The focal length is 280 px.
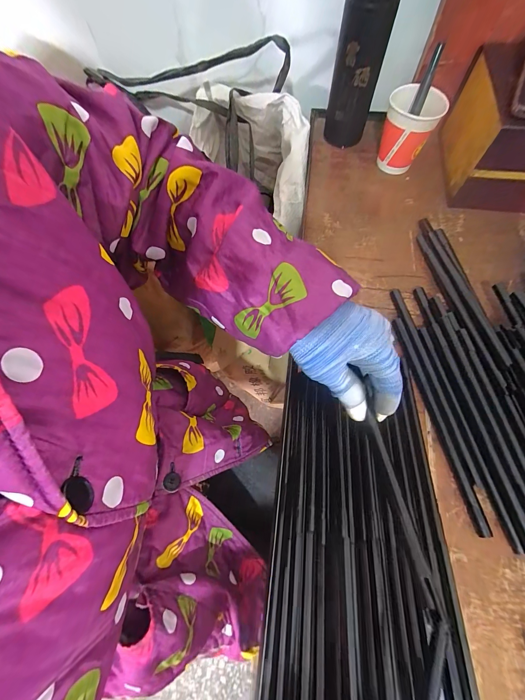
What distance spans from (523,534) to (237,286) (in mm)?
338

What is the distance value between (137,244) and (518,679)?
0.48m

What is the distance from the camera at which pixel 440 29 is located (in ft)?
1.25

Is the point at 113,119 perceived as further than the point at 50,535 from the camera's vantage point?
Yes

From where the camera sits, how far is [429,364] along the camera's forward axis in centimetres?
32.9

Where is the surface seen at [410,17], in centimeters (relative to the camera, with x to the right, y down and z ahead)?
(22.9, -51.3, 43.7)

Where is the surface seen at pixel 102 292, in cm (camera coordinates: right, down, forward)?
(-10.8, -3.8, 19.0)

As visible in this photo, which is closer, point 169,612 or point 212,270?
point 212,270

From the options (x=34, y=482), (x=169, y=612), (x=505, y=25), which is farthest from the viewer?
(x=505, y=25)

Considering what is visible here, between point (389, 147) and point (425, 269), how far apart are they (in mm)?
201

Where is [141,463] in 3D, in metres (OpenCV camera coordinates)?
(-0.083, 0.078, 0.195)

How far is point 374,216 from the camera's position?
415 mm

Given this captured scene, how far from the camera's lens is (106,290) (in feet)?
0.64

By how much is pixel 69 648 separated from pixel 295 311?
221mm

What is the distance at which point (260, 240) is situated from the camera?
0.22 m

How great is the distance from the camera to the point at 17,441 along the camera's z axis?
0.11 m

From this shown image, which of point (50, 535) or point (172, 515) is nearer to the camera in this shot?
point (50, 535)

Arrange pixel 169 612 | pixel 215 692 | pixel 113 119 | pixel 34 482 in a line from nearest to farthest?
1. pixel 34 482
2. pixel 113 119
3. pixel 169 612
4. pixel 215 692

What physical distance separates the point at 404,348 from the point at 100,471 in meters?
0.32

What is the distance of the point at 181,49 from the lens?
1.469 ft

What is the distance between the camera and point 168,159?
0.23m

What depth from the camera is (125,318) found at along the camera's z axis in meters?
0.21

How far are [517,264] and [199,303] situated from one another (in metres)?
0.43
